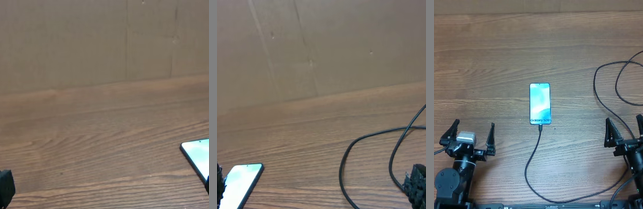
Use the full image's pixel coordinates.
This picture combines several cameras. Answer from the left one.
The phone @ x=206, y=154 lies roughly 11.5 inches from the fingertips.
